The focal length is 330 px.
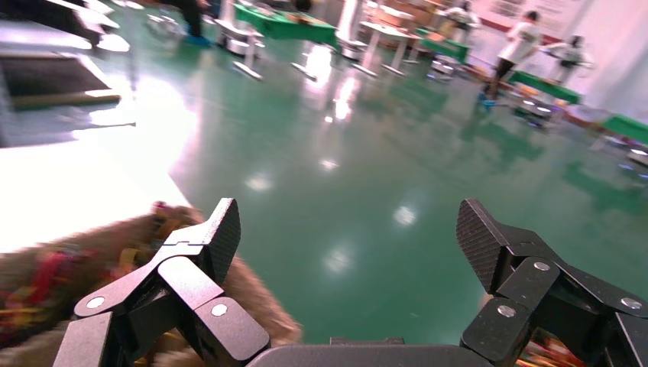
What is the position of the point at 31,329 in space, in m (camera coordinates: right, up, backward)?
(-0.299, -0.145, -0.336)

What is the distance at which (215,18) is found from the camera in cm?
379.0

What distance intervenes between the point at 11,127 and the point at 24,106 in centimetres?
9.4

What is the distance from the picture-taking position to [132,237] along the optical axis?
0.423 metres

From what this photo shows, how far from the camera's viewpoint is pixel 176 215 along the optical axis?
0.447 meters

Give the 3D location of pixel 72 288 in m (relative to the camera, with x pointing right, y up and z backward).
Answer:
(-0.286, -0.114, -0.372)

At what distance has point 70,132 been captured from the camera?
1376mm

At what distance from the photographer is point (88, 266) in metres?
0.390

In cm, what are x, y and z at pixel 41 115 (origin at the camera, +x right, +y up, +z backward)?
(-112.9, 28.6, -131.0)

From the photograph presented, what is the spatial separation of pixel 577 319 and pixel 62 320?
469 mm

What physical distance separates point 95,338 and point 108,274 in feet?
1.322

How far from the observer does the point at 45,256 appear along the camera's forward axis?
351 millimetres

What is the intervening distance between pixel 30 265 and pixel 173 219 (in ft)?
0.494

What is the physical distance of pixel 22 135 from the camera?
125.7 centimetres

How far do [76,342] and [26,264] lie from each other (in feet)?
1.279

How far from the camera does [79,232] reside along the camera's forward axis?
1.263 ft

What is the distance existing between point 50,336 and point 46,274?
64 millimetres

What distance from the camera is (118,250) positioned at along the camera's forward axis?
0.411 m
